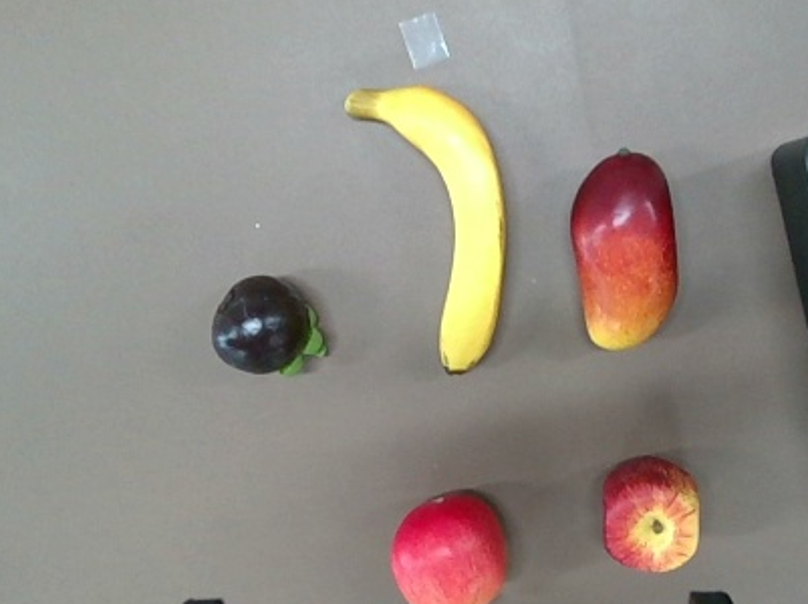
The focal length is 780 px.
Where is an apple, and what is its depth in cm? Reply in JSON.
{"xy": [651, 492], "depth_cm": 48.7}
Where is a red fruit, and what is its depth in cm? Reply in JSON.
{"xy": [450, 556], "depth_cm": 49.3}
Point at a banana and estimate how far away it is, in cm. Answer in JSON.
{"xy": [422, 113], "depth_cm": 47.2}
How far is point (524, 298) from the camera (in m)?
0.523
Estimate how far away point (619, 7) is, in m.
0.483
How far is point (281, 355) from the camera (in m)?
0.490
